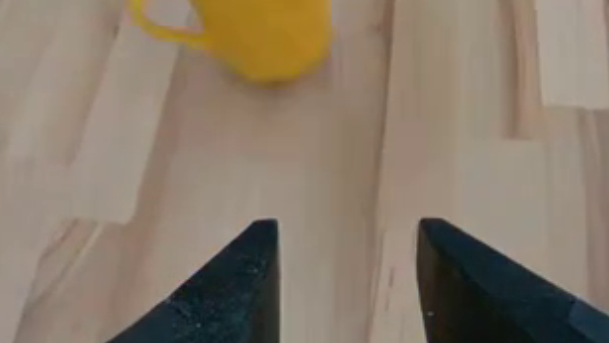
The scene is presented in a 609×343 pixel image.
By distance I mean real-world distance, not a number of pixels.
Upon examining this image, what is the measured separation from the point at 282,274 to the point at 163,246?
0.227 ft

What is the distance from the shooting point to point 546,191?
365 millimetres

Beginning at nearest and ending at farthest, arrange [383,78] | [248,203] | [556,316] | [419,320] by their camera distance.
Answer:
[556,316] → [419,320] → [248,203] → [383,78]

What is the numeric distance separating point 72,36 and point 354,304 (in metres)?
0.263

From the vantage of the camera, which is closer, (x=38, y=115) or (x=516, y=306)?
(x=516, y=306)

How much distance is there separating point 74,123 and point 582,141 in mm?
309

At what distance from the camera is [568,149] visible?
0.375m

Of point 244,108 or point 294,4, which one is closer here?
point 294,4

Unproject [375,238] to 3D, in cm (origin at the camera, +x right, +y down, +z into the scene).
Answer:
(3.9, 3.7, 35.8)

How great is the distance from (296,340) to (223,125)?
0.137 m

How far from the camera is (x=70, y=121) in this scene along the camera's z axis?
0.402 m

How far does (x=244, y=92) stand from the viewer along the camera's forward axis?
0.405 metres

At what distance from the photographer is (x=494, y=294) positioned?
7.7 cm

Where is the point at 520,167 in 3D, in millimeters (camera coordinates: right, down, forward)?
(124, -3, 372)

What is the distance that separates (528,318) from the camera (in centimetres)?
7.2

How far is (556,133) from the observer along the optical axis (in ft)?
1.247

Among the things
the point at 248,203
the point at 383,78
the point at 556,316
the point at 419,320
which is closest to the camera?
the point at 556,316

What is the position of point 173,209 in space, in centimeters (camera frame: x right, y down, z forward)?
(-7.6, 2.1, 37.2)

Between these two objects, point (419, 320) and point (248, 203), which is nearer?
point (419, 320)

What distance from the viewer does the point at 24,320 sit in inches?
13.69

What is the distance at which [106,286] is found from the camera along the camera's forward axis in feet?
1.160

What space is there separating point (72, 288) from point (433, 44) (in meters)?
0.264

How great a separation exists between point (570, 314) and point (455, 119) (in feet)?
1.067
